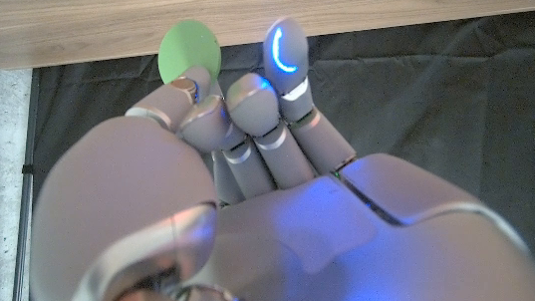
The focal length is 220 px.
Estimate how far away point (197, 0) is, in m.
0.376
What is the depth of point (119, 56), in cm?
56.2
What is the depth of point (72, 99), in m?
0.631
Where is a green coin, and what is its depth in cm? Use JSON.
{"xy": [188, 52], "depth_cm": 12.8}
